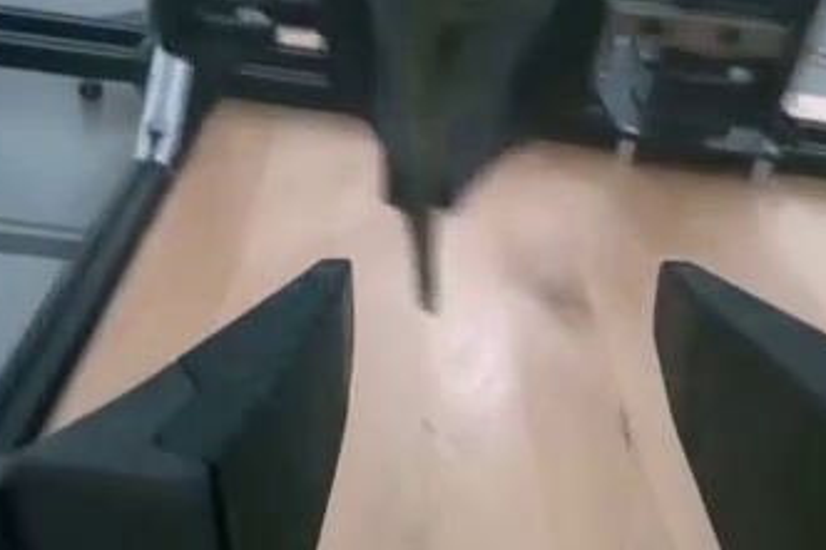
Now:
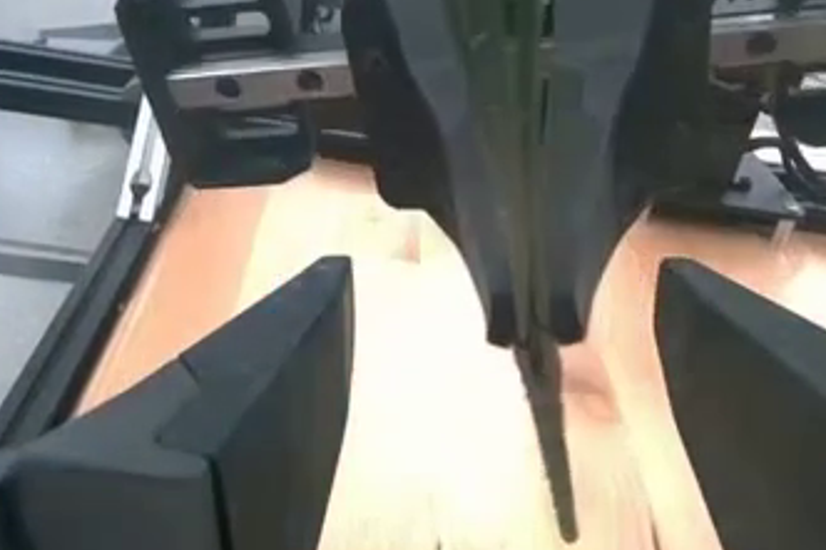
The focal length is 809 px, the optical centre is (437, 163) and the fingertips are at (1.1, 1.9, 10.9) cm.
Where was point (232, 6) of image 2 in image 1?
out of view
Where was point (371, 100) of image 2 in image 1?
[331, 11]
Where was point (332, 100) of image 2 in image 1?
[297, 6]
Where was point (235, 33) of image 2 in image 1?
out of view
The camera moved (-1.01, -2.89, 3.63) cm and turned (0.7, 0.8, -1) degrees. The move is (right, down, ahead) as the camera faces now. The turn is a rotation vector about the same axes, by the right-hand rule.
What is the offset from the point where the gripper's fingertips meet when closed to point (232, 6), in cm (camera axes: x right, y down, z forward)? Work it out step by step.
Match in image 1: out of view, so can't triangulate
Estimated depth ~ 18.9 cm
Right of the camera = (x - centre x) * depth / focal length = (232 - 437) * 18.9 / 809 = -4.8 cm
Down from the camera = (y - centre y) * depth / focal length = (6 - 163) * 18.9 / 809 = -3.7 cm
Offset = (right, down, depth) - fingertips = (-4.8, -3.7, 18.9) - (1.1, 1.9, 10.9) = (-5.9, -5.6, 8.0) cm
Between the fingers? no
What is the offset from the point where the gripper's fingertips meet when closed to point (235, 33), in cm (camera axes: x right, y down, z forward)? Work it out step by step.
Match in image 1: out of view, so can't triangulate
Estimated depth ~ 19.2 cm
Right of the camera = (x - centre x) * depth / focal length = (235 - 437) * 19.2 / 809 = -4.8 cm
Down from the camera = (y - centre y) * depth / focal length = (33 - 163) * 19.2 / 809 = -3.1 cm
Offset = (right, down, depth) - fingertips = (-4.8, -3.1, 19.2) - (1.1, 1.9, 10.9) = (-5.9, -5.0, 8.3) cm
Between the fingers? no
